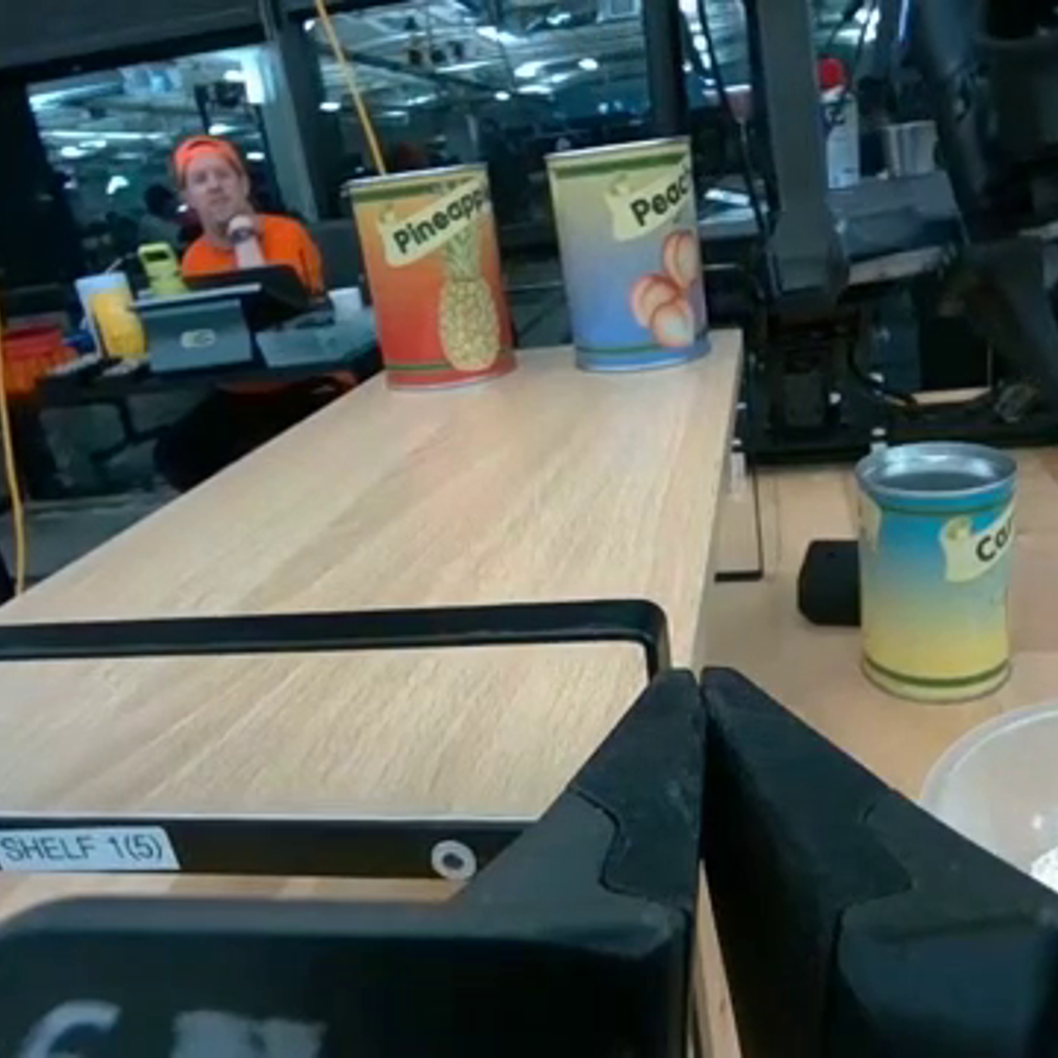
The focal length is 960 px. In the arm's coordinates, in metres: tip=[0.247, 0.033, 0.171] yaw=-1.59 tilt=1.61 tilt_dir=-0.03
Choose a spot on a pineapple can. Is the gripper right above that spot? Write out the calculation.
Pineapple can: at (421, 210)
Where the gripper would land: (710, 948)
Gap right in the picture ≈ -0.086 m
Gap up in the picture ≈ 0.361 m
Picture right, in the arm's axes = (cos(yaw), sin(yaw)) = (cos(-1.59), sin(-1.59)) = (-0.019, -1.000)
Picture up, in the arm's axes = (-sin(yaw), cos(yaw)) = (1.000, -0.019)
Move = gap right × picture right + gap up × picture up = -0.086 × (-0.019, -1.000) + 0.361 × (1.000, -0.019) = (0.363, 0.079) m
Goal = tip + move = (0.247, 0.033) + (0.363, 0.079) = (0.610, 0.112) m
Distance to move = √(0.363² + 0.079²) = 0.371 m
Lined up (within 0.02 m)? 0.371 ≥ 0.02, so no
